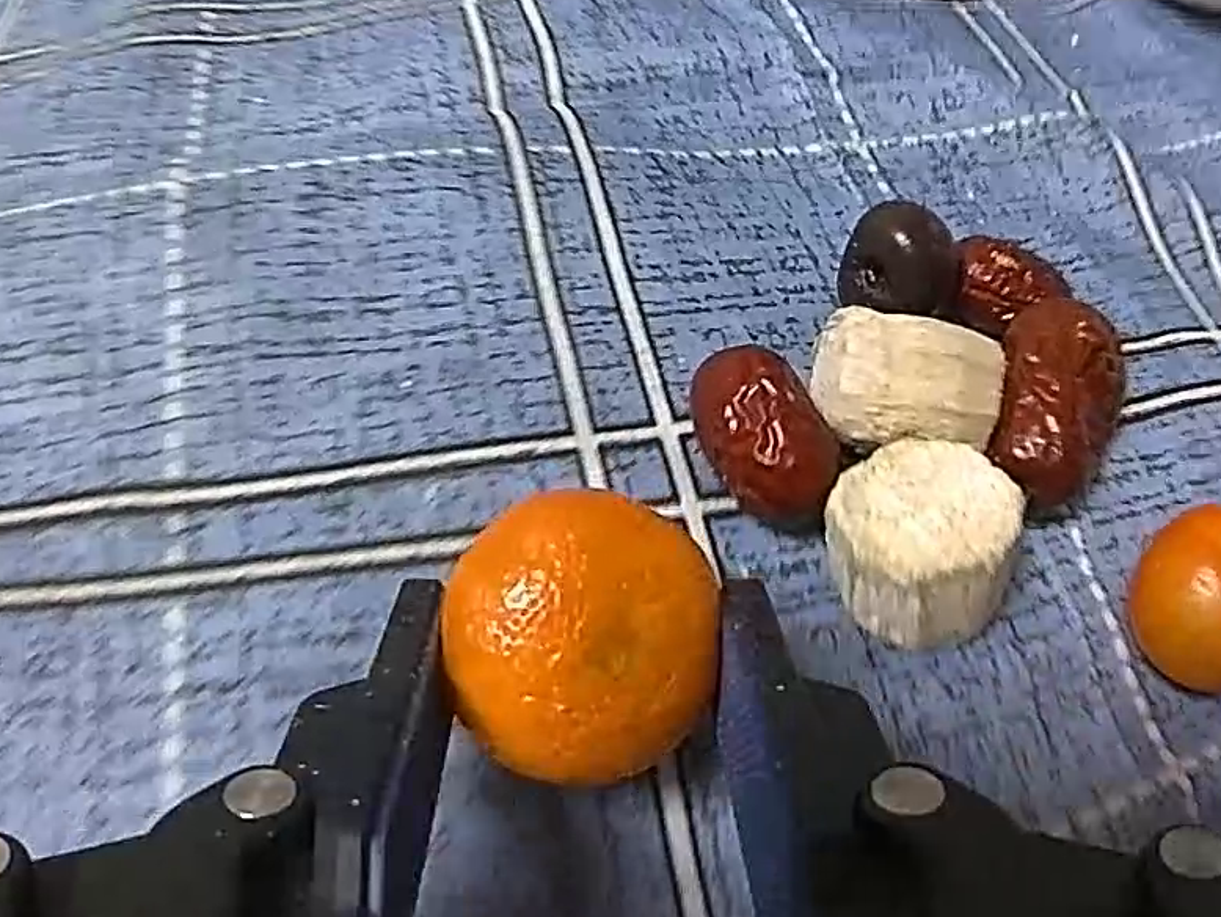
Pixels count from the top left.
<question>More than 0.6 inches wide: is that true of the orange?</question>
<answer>Yes.</answer>
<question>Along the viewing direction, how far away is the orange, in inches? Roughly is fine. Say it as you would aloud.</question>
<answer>Four inches.</answer>
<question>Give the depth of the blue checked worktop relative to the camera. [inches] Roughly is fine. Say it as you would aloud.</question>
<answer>Seven inches.</answer>
